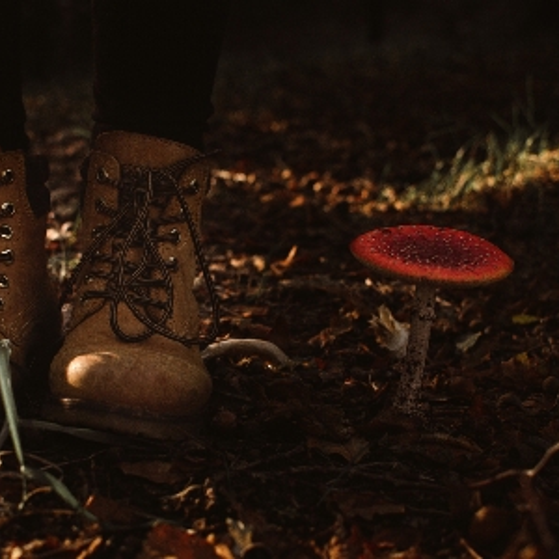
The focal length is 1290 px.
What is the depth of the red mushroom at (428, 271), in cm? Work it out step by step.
Edge pixels: (410, 225), (410, 414)
Physical span ≈ 11.8 cm
Apparent span = 414 - 225 = 189 px
Distance from the camera = focal length · physical span / apparent span = 1290 · 11.8 / 189 = 80.5 cm
